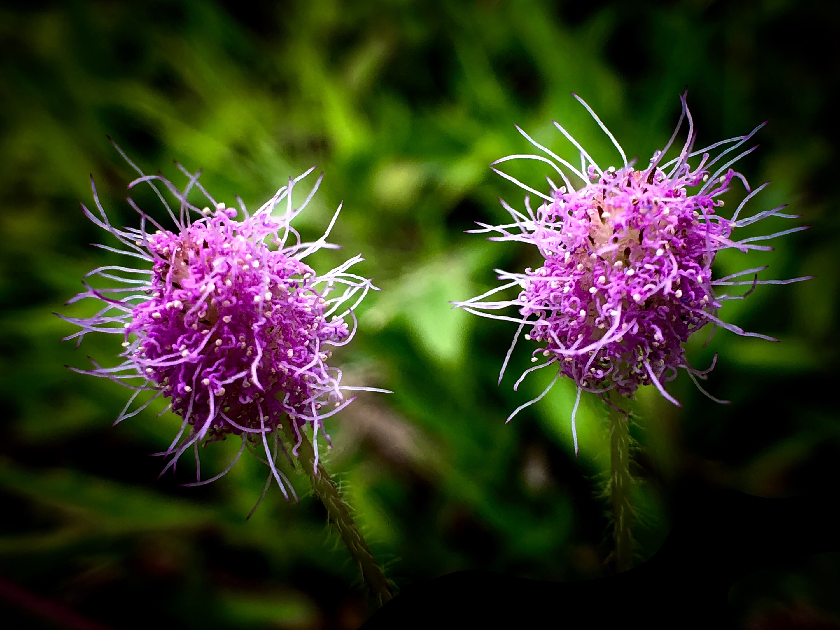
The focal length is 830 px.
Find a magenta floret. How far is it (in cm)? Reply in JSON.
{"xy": [624, 263], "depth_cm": 3.6}
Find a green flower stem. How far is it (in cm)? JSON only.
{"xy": [340, 517], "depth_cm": 4.0}
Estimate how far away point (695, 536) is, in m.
0.038
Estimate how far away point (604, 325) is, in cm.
3.7
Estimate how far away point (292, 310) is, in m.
0.039
